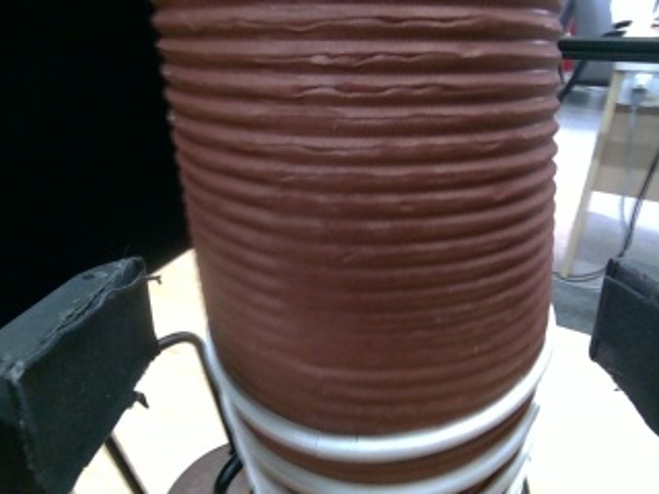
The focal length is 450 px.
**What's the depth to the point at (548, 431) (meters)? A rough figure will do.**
~0.32 m.

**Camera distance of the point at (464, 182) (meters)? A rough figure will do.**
~0.07 m.

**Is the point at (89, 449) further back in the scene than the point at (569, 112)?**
No.

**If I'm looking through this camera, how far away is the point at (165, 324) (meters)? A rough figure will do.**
~0.45 m.

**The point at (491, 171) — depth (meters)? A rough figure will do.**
~0.07 m.

